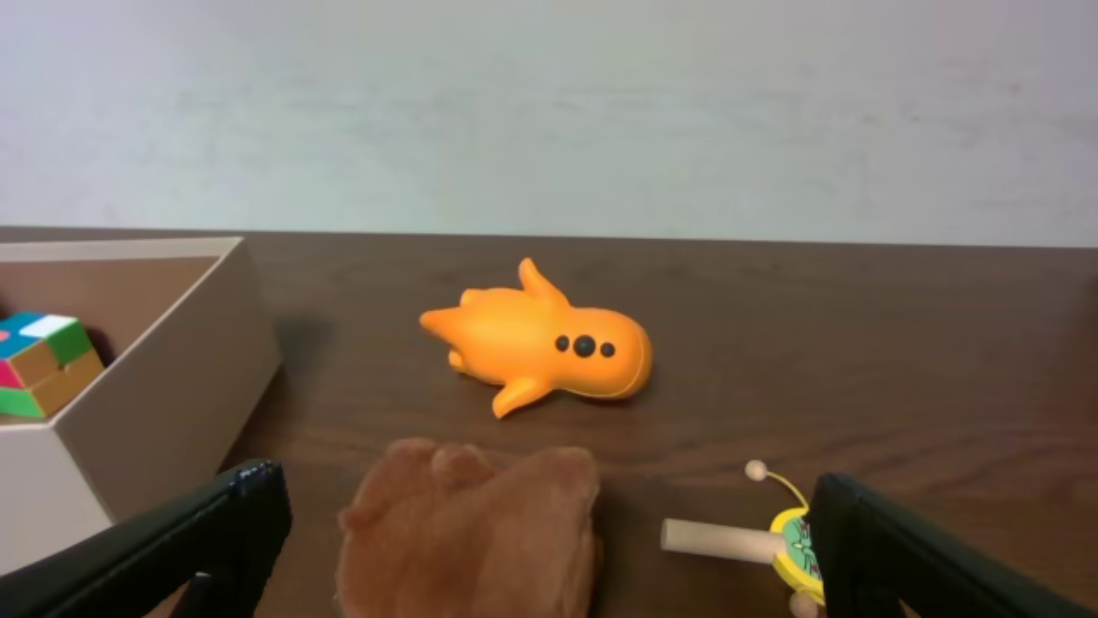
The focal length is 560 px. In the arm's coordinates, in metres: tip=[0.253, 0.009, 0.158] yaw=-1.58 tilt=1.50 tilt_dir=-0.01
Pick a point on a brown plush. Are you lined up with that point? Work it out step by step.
Brown plush: at (472, 526)
Where the gripper would land, going straight down: below the picture
Error right in the picture ~ -0.033 m
Error up in the picture ~ 0.076 m
Picture right, in the arm's axes = (cos(yaw), sin(yaw)) = (cos(-1.58), sin(-1.58)) = (-0.009, -1.000)
Picture up, in the arm's axes = (-sin(yaw), cos(yaw)) = (1.000, -0.009)
Move = error right * picture right + error up * picture up = -0.033 * (-0.009, -1.000) + 0.076 * (1.000, -0.009) = (0.076, 0.032) m
Goal = tip + move = (0.253, 0.009) + (0.076, 0.032) = (0.329, 0.041) m
Length of the move = sqrt(0.076**2 + 0.032**2) = 0.082 m
Lined up (within 0.02 m)? 0.082 >= 0.02, so no
